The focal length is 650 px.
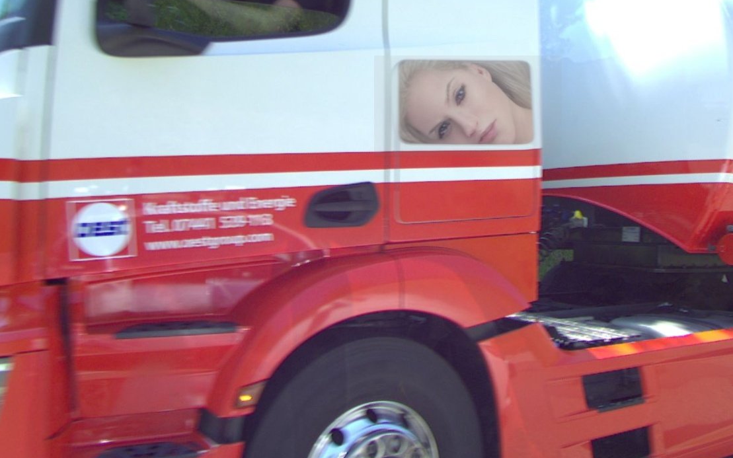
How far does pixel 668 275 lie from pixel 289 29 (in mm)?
4381

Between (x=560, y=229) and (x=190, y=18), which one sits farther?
(x=560, y=229)

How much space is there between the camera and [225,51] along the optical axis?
2.26 m

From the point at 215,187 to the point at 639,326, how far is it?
232 cm

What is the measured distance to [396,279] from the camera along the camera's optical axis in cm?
272

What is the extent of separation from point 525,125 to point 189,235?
1487mm

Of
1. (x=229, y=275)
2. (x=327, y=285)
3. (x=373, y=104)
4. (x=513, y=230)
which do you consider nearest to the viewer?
(x=229, y=275)

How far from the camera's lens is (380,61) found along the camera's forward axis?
249cm

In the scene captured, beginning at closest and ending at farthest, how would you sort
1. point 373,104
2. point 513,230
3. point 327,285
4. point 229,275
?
point 229,275, point 373,104, point 327,285, point 513,230

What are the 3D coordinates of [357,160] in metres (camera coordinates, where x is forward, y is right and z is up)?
(2.45, -0.03, 0.25)

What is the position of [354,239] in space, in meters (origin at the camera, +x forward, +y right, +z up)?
(2.44, -0.04, -0.04)

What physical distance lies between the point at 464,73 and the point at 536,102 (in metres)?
0.40

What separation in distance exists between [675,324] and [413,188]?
219cm

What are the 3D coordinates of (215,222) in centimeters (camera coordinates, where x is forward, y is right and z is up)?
(223, -52, 2)

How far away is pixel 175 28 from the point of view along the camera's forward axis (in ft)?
7.59

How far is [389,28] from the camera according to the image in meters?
2.86

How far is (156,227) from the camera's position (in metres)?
2.39

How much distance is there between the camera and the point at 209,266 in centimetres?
223

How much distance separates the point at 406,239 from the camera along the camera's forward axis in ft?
8.37

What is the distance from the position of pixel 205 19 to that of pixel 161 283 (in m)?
0.98

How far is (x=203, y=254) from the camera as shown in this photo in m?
2.23

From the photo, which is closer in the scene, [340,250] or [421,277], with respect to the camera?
[340,250]

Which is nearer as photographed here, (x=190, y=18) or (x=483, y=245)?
(x=190, y=18)
